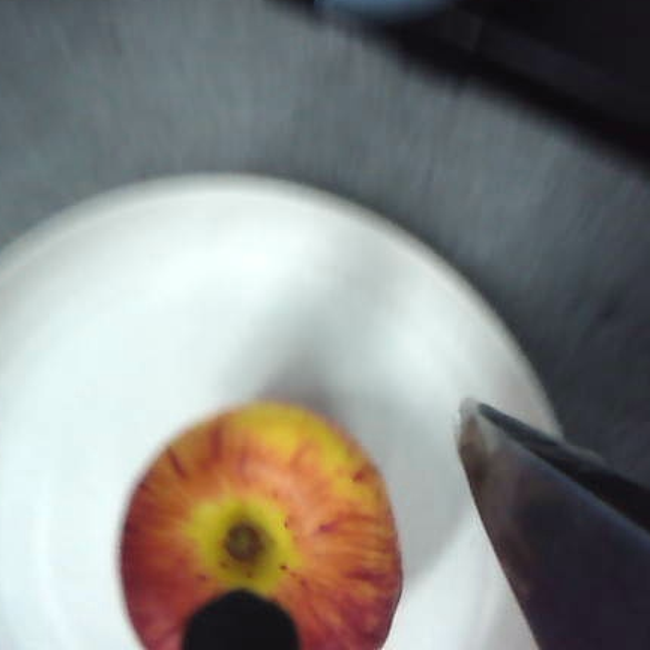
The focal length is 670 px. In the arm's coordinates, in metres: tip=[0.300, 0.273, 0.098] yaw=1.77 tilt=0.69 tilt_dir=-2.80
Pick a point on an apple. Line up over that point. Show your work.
Apple: pixel (266, 503)
Where the gripper would land: (238, 429)
Error right in the picture ≈ 0.006 m
Error up in the picture ≈ -0.016 m
Picture right, in the arm's axes = (cos(yaw), sin(yaw)) = (cos(1.77), sin(1.77)) = (-0.198, 0.980)
Picture up, in the arm's axes = (-sin(yaw), cos(yaw)) = (-0.980, -0.198)
Move = error right × picture right + error up × picture up = 0.006 × (-0.198, 0.980) + (-0.016) × (-0.980, -0.198) = (0.014, 0.009) m
Target = tip + move = (0.300, 0.273) + (0.014, 0.009) = (0.314, 0.282) m
Length of the move = √(0.014² + 0.009²) = 0.017 m
Lined up before moving (within 0.02 m)? 0.017 < 0.02, so yes
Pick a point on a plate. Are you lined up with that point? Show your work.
Plate: pixel (173, 300)
Where the gripper would land: (238, 429)
Error right in the picture ≈ -0.027 m
Error up in the picture ≈ 0.047 m
Picture right, in the arm's axes = (cos(yaw), sin(yaw)) = (cos(1.77), sin(1.77)) = (-0.198, 0.980)
Picture up, in the arm's axes = (-sin(yaw), cos(yaw)) = (-0.980, -0.198)
Move = error right × picture right + error up × picture up = -0.027 × (-0.198, 0.980) + 0.047 × (-0.980, -0.198) = (-0.041, -0.036) m
Target = tip + move = (0.300, 0.273) + (-0.041, -0.036) = (0.259, 0.237) m
Length of the move = √((-0.041)² + (-0.036)²) = 0.055 m
Lined up (within 0.02 m)? 0.055 ≥ 0.02, so no
